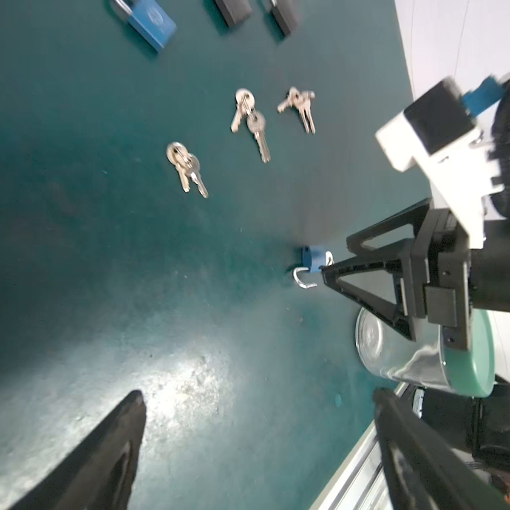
Prompt: how far sideways is the small blue padlock seen at (145, 16) from the tool tip
Response: Left: 7.0 cm.

Prompt: how much do i slide the jaws over and up or down so they're lined up on the thin silver key seen at (256, 123)
Response: Right: 0.2 cm, up: 6.4 cm.

Prompt: Align with the black padlock seen at (281, 18): left or right?
Response: Right.

Prompt: vertical distance from gripper axis to the black padlock seen at (281, 18) (gripper frame)?
Response: Up: 14.8 cm.

Prompt: With 10 cm more along my pointing direction, would I still be short of the black padlock seen at (281, 18)?
Response: Yes.

Prompt: What depth would a depth sensor at the camera report for the thin silver key seen at (256, 123)?
Response: About 25.2 cm.

Prompt: How far should I advance the hand so its fingertips are level with the small blue padlock seen at (145, 16)?
Response: About 16.6 cm.

